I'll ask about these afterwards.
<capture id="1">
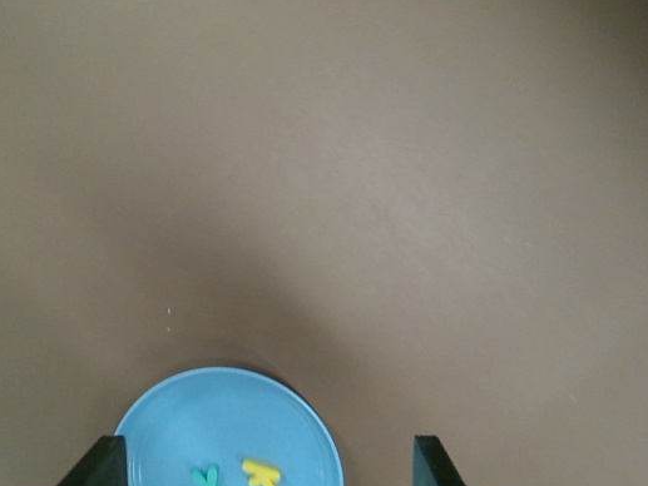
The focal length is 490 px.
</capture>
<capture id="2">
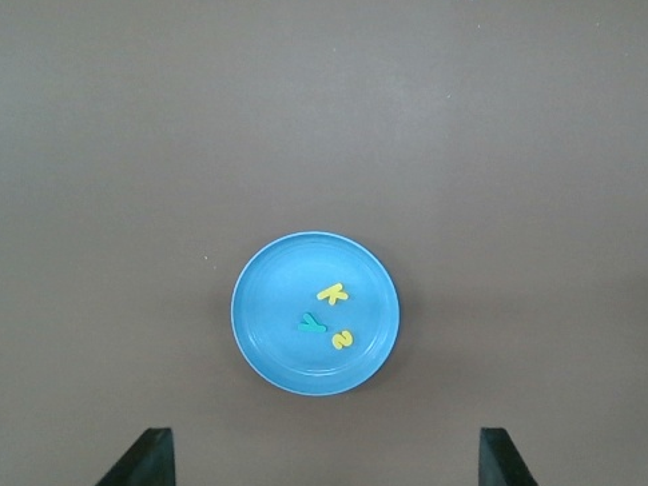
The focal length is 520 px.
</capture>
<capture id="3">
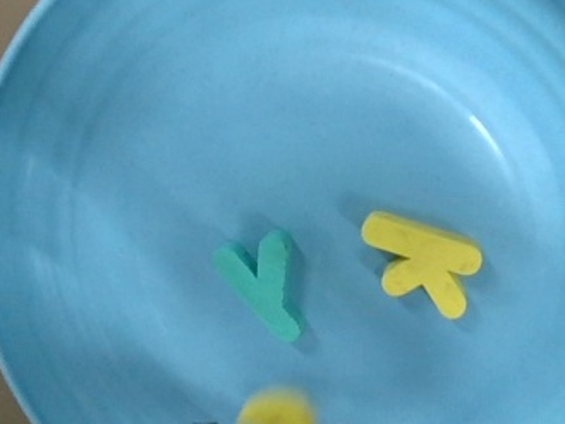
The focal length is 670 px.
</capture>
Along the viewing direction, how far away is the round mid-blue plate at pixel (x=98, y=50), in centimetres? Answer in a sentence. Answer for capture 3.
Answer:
From the lens, the round mid-blue plate at pixel (x=98, y=50) is about 18.4 centimeters away.
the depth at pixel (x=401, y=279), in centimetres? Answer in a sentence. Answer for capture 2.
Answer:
Seen from the camera, pixel (x=401, y=279) lies at a depth of 61.8 centimeters.
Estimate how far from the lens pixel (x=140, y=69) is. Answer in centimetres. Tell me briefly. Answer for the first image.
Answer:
The camera sees pixel (x=140, y=69) at a depth of 40.2 centimeters.
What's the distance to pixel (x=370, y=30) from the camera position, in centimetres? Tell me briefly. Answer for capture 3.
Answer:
The camera sees pixel (x=370, y=30) at a depth of 17.1 centimeters.
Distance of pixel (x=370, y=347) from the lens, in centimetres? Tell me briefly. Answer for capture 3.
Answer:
Pixel (x=370, y=347) lies at roughly 19.5 centimeters from the camera.
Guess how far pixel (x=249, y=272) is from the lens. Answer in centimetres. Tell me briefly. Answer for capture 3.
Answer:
The picture puts pixel (x=249, y=272) at a depth of 19.3 centimeters.
